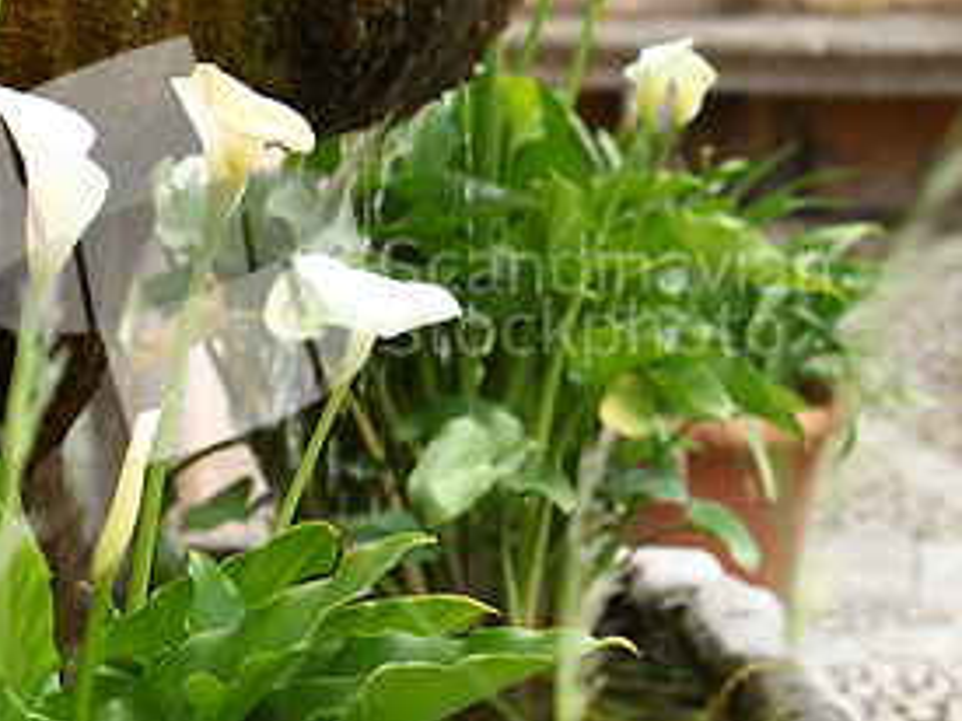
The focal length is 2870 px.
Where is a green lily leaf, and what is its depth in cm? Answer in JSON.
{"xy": [383, 705], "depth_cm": 181.4}
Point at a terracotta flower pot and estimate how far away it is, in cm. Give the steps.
Position in the image: (746, 495)
Opposite edges: (631, 540), (837, 418)
Size in the image = sqrt((837 - 631)^2 + (540 - 418)^2) = 239 px
Physical size ≈ 32.1 cm
Distance from the camera = focal length * physical size / size in the image = 2870 * 32.1 / 239 = 385.5 cm
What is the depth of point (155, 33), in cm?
219.2
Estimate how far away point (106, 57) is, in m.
2.154
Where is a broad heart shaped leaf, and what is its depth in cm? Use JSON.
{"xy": [225, 666], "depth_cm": 188.9}
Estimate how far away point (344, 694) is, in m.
1.867
